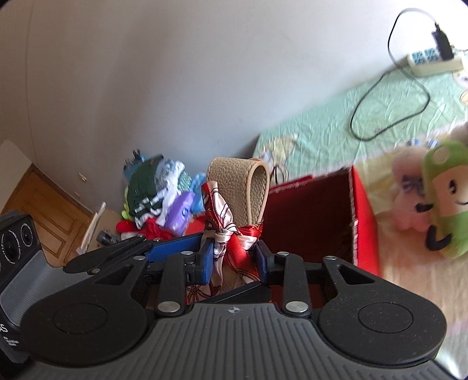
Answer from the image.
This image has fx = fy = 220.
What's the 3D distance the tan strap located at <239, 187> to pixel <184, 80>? 25.5 in.
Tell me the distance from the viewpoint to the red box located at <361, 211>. 7.5 in.
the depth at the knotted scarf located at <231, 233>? 5.1 in.
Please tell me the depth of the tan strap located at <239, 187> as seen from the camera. 5.2 in.
